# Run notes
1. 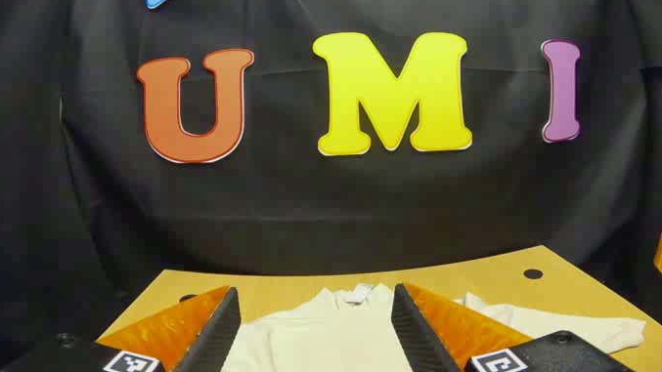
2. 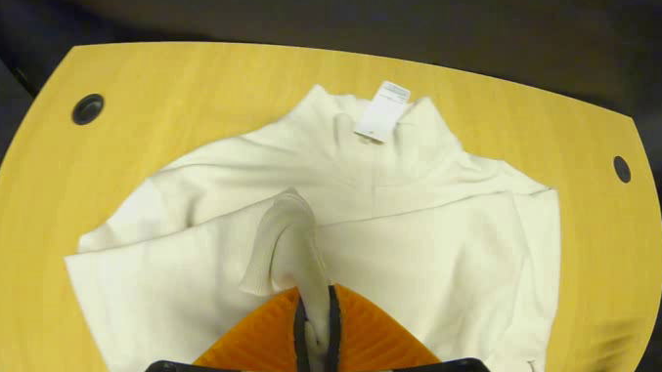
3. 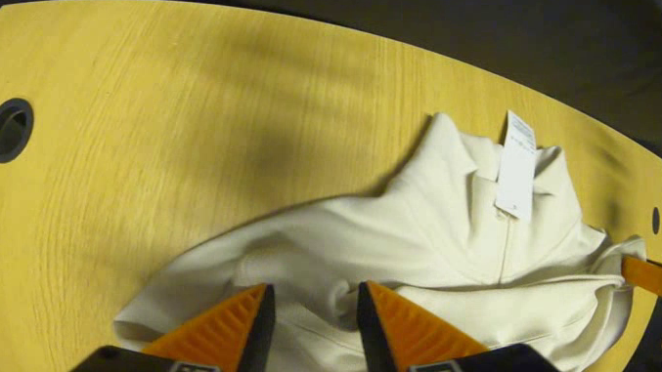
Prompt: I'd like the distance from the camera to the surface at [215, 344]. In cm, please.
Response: The surface at [215, 344] sits about 8.9 cm away.

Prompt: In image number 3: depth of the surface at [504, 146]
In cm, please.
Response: The depth is 20.2 cm.

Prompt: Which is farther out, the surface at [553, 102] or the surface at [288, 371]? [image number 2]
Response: The surface at [553, 102] is deeper.

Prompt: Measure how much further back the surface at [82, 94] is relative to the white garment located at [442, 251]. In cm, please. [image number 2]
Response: 5.1 cm more distance.

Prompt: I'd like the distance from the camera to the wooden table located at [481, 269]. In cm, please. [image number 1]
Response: 69.5 cm or so.

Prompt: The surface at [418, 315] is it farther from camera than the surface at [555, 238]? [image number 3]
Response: No

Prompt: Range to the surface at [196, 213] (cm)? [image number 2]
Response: Somewhere near 26.1 cm.

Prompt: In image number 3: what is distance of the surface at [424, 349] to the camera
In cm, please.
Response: It's roughly 8.9 cm from the lens.

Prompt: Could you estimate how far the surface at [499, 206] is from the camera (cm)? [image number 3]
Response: It's 19.0 cm away.

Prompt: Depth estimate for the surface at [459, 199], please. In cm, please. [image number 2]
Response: 28.9 cm.

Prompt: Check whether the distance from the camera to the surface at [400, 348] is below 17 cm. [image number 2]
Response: Yes

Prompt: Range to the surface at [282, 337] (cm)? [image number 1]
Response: 47.9 cm or so.

